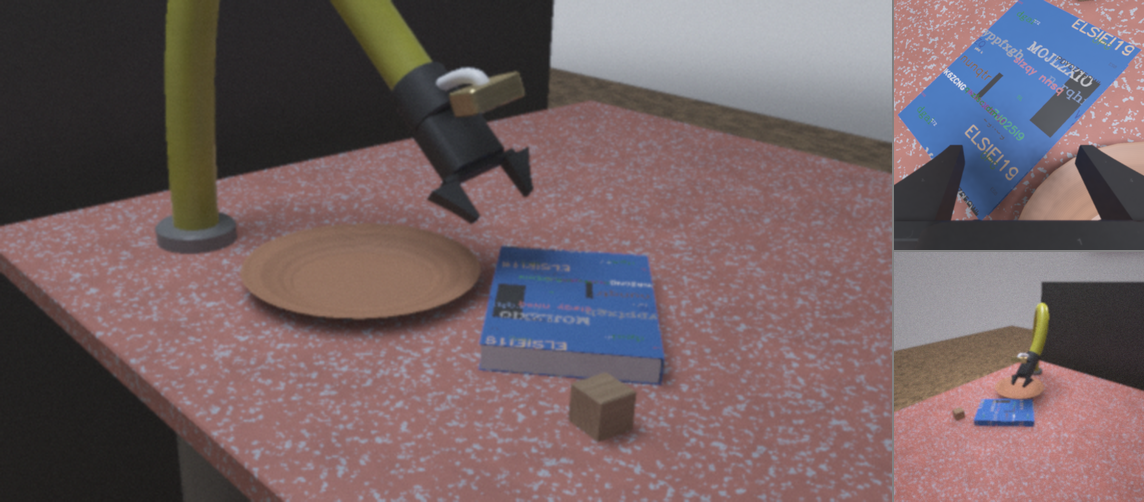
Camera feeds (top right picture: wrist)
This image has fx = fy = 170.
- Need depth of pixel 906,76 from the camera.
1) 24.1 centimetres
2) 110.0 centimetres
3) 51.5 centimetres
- 1) 24.1 centimetres
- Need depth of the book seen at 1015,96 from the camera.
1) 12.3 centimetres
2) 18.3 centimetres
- 2) 18.3 centimetres
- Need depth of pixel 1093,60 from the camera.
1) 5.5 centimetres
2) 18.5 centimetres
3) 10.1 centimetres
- 2) 18.5 centimetres
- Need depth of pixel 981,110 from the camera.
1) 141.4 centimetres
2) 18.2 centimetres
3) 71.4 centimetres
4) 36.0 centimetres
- 2) 18.2 centimetres
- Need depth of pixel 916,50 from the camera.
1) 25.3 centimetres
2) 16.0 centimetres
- 1) 25.3 centimetres
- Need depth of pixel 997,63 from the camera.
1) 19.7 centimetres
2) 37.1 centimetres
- 1) 19.7 centimetres
